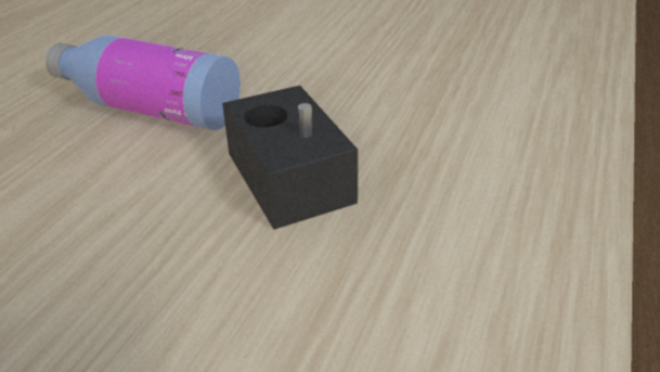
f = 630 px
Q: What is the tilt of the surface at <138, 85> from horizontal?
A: 69°
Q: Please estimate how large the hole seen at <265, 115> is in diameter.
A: 3.0 centimetres
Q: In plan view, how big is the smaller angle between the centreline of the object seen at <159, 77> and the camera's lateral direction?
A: 23°
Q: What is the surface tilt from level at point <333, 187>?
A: 90°
